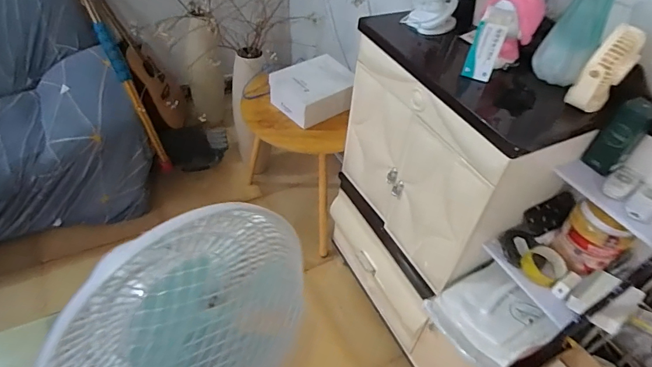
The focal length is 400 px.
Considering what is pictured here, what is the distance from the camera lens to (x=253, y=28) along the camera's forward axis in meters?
1.534

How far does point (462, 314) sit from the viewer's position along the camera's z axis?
1.018 m

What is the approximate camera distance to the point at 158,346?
0.960 feet

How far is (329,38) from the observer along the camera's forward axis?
180.5cm

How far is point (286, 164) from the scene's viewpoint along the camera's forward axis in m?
1.945

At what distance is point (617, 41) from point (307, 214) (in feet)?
4.694

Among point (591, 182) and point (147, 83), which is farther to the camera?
point (147, 83)

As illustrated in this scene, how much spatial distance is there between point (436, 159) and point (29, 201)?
56.19 inches

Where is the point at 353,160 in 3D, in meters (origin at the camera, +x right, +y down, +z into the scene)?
(0.092, -0.077, 1.360)

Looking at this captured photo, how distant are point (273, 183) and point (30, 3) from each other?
1.183 meters

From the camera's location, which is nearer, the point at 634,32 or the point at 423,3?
the point at 634,32

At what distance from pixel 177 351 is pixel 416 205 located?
0.920m

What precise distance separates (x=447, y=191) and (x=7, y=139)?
58.79 inches

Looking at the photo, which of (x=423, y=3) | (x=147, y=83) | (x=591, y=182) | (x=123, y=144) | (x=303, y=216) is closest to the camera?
(x=591, y=182)

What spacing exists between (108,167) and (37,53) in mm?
541

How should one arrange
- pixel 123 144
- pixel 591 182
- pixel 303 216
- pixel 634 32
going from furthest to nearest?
pixel 303 216 → pixel 123 144 → pixel 591 182 → pixel 634 32

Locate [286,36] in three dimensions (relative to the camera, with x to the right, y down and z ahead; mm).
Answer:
(-209, -770, 2111)

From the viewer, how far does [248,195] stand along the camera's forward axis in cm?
194.1

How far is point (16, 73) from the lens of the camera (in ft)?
5.158

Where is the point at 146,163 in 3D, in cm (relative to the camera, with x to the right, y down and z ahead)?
(-72.1, -8.2, 162.3)

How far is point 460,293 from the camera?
1.069 m

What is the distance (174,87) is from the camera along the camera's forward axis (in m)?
2.033

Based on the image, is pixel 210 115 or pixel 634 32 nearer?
pixel 634 32
